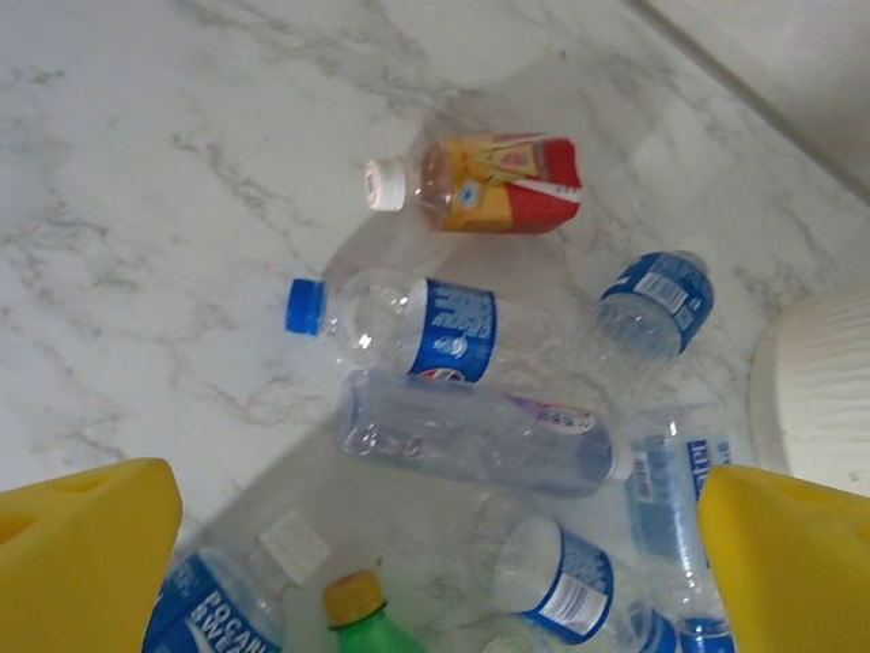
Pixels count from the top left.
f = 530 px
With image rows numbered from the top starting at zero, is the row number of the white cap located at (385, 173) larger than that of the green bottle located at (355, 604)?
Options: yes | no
no
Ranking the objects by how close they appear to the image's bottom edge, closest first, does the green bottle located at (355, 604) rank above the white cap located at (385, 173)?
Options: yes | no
yes
